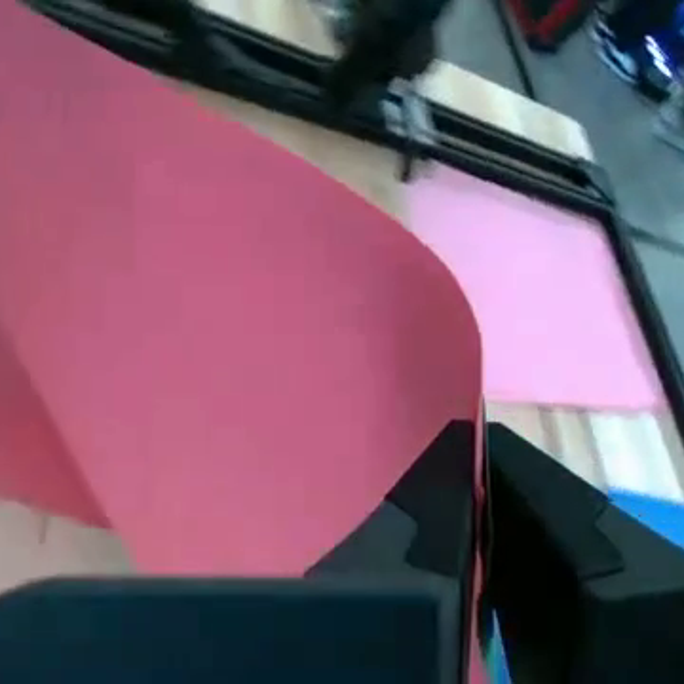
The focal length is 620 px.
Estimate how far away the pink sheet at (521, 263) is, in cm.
66.5
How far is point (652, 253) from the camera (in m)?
2.373
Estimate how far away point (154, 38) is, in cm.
48.3
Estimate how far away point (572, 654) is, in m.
0.060
